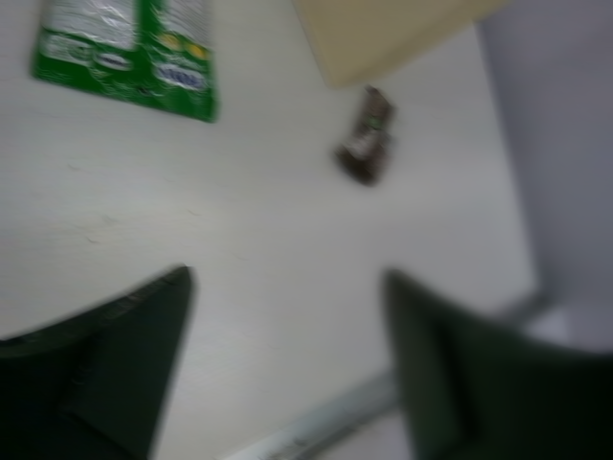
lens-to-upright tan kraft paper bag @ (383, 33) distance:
35.2 centimetres.
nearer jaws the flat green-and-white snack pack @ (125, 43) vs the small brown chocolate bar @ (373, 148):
The flat green-and-white snack pack.
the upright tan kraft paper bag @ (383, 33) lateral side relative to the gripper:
Right.
